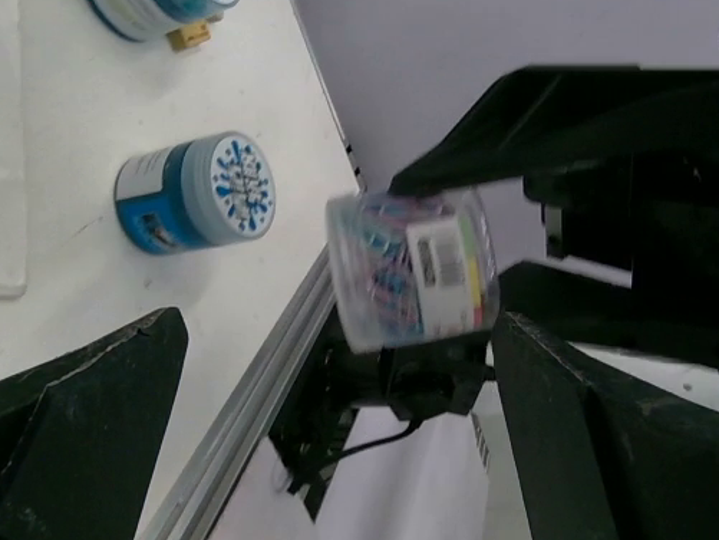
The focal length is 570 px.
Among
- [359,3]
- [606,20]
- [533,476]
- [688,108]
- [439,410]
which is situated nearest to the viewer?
[533,476]

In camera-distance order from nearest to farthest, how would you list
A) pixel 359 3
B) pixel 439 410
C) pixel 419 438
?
pixel 439 410
pixel 359 3
pixel 419 438

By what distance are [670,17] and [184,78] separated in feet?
1.50

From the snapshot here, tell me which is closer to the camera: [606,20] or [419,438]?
[606,20]

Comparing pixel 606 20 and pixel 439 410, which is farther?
pixel 606 20

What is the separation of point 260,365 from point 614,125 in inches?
12.80

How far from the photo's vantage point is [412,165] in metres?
0.20

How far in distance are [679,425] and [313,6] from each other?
63.0cm

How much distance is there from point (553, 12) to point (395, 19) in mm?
162

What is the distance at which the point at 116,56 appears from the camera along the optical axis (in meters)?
0.34

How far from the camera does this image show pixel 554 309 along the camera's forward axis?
0.22 m

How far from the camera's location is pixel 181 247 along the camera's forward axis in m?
0.33

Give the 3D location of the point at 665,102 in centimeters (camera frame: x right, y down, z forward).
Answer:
(9.6, -5.3, 17.6)

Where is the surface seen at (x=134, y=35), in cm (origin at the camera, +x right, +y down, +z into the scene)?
(-13.7, -14.3, 33.8)

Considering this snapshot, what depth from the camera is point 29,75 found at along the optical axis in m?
0.28

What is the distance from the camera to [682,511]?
0.207 feet

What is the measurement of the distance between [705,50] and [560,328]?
0.48m

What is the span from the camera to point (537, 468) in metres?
0.11

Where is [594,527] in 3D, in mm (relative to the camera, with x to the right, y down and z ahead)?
(36, 40, 87)

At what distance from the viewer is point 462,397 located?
1.495 feet

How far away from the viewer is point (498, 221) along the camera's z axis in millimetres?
720

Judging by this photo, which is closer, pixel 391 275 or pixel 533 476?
pixel 533 476

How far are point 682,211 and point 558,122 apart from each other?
5.6 centimetres
